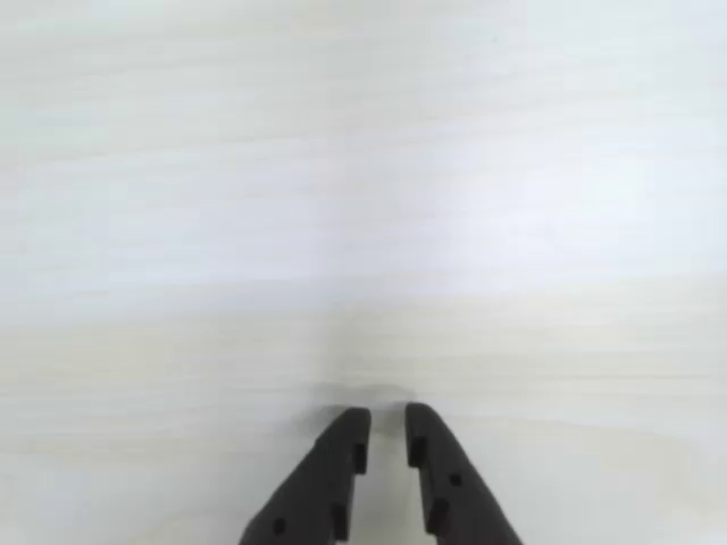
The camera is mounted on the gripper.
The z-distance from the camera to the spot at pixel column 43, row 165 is 13.6 cm.
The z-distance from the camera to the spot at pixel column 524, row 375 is 12.2 cm.
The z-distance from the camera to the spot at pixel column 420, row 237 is 12.4 cm.
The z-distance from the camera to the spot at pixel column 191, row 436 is 13.2 cm.
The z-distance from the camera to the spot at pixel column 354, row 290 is 12.6 cm.
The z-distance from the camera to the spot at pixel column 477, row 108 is 12.2 cm.
